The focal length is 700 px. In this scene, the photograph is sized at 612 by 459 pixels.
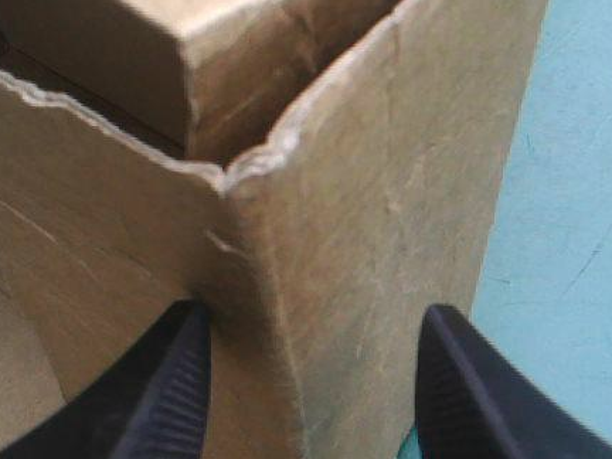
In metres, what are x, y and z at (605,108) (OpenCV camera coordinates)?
(0.131, -0.053, 0.305)

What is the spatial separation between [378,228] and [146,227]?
1.74 inches

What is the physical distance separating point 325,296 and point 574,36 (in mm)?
257

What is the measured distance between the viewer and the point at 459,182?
6.61 inches

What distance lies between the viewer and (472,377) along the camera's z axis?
9.5cm

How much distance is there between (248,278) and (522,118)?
23.7 centimetres

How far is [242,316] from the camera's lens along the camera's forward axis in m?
0.116

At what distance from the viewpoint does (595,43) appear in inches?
12.65

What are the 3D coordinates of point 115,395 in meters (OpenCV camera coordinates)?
(-0.023, 0.020, 0.088)

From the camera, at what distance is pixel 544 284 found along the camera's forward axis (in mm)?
273

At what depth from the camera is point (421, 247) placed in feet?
0.530

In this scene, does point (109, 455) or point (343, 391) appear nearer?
point (109, 455)

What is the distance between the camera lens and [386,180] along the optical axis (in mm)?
126

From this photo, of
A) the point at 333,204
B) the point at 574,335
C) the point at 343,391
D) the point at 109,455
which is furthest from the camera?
the point at 574,335

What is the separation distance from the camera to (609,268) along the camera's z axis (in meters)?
0.272

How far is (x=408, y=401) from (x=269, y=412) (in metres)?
0.100

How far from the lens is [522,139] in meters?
0.304

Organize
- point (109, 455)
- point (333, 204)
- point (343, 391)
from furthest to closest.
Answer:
point (343, 391) > point (333, 204) > point (109, 455)

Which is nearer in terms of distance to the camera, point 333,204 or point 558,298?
point 333,204

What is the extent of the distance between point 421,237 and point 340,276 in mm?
38

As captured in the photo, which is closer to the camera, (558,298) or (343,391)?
(343,391)

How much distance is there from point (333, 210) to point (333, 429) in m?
0.069

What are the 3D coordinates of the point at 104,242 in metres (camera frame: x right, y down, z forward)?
(-0.037, 0.002, 0.130)
